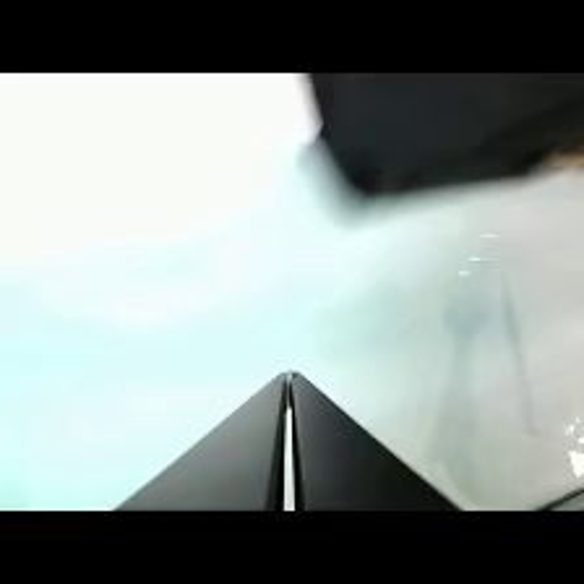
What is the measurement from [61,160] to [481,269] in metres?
0.309

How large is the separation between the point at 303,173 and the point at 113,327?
16.2cm

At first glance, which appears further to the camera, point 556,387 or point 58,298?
point 556,387

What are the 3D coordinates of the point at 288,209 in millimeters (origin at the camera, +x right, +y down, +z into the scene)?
(11, -62, 418)

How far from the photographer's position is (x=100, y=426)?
1.222 ft

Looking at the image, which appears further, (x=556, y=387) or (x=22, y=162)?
(x=556, y=387)

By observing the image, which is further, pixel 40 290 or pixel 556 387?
pixel 556 387

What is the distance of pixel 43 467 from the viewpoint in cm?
36.2

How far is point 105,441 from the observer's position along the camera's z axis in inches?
14.72

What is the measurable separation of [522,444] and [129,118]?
1.253 feet

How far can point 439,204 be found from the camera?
0.463 meters

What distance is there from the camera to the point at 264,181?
1.353 feet

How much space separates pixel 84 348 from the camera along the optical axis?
1.210 ft

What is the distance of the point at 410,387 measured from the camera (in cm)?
45.6

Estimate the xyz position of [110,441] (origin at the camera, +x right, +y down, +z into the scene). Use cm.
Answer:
(-9.7, 8.4, 37.5)

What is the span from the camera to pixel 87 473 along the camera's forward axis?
14.61 inches

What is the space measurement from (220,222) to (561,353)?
12.01 inches

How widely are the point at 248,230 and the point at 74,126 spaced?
123mm

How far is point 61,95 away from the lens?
1.205ft

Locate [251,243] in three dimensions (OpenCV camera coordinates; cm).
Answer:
(-1.3, -3.8, 40.8)
